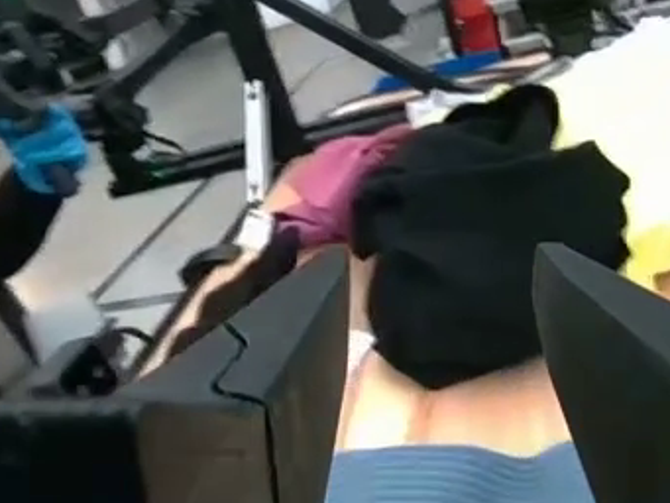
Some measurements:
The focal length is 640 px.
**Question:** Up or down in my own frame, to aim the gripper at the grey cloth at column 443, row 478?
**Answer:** down

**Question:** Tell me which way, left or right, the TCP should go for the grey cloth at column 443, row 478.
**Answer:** right

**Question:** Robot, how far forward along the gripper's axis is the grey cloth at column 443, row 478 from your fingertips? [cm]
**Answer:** 11.5 centimetres

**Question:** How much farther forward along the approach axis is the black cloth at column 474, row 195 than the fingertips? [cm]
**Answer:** 24.3 centimetres

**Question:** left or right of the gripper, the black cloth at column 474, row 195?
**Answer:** right

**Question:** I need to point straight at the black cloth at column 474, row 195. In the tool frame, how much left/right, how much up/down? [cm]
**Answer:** right 4.5 centimetres, down 9.3 centimetres

